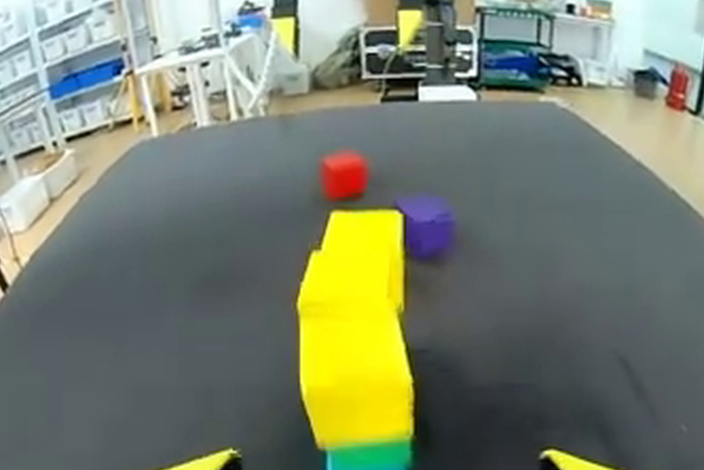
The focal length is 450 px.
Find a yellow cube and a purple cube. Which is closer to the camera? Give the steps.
Yellow cube: pixel (354, 358), depth ≈ 12.6 cm
Purple cube: pixel (428, 219), depth ≈ 30.0 cm
Compare the depths: 12.6 < 30.0
Closer: yellow cube
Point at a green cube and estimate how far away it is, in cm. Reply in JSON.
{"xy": [390, 454], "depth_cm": 15.1}
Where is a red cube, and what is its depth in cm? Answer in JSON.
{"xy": [343, 168], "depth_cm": 37.5}
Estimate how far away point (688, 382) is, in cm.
21.9
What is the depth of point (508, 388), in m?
0.22
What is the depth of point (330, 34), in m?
3.52
